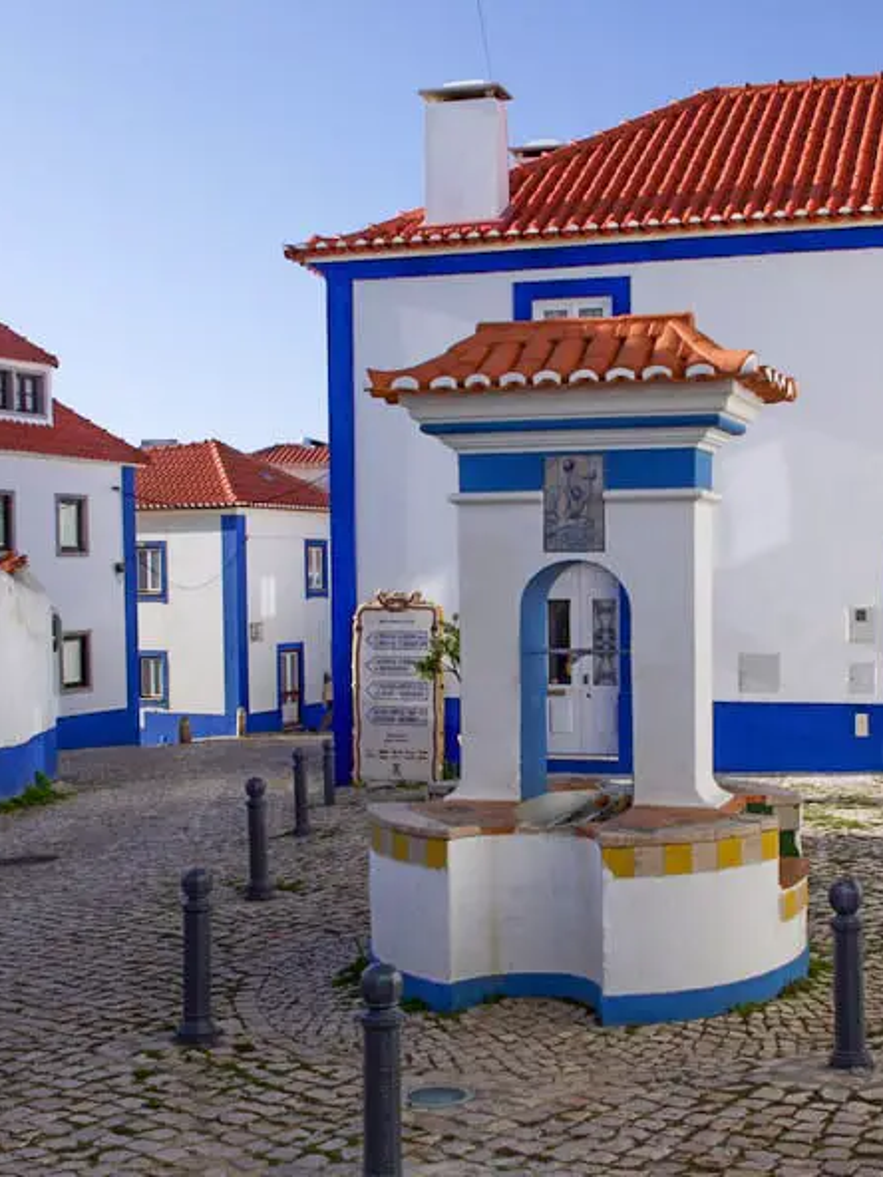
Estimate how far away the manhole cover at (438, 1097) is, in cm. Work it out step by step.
Opposite edges: (407, 1099), (471, 1096)
True size ≈ 26.5 cm
Apparent size = √((471 - 407)² + (1099 - 1096)²) = 64 px
Focal length ≈ 1490 px
Distance from the camera = focal length × true size / apparent size = 1490 × 26.5 / 64 = 617.0 cm
